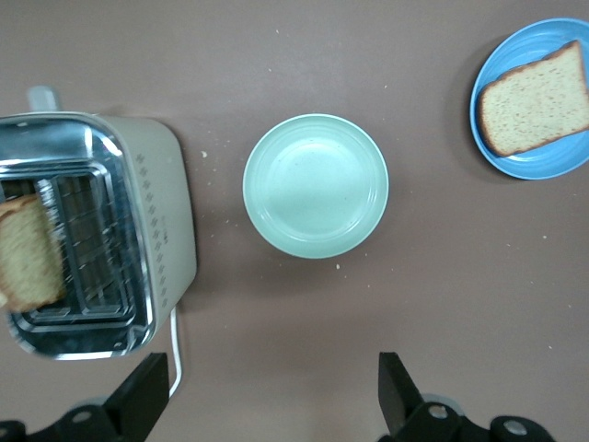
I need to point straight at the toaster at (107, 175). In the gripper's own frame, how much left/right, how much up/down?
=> The gripper should go 16.5cm to the left and 9.3cm up.
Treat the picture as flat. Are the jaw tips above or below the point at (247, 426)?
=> The jaw tips appear above the point at (247, 426) in the picture.
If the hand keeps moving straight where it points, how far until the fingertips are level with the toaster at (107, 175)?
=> Looks like 17.1cm.
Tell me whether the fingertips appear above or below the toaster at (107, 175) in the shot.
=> In the shot, the fingertips are below the toaster at (107, 175).
